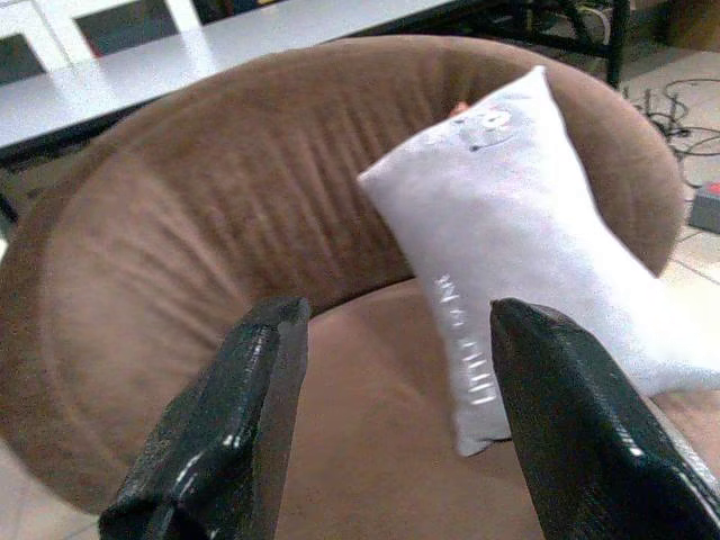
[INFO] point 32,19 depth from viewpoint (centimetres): 112.0
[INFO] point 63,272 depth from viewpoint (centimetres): 50.5
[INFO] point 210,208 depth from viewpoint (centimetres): 63.4
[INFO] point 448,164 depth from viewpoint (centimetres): 54.3
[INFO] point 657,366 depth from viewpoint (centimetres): 42.6
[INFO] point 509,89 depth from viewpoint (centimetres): 57.2
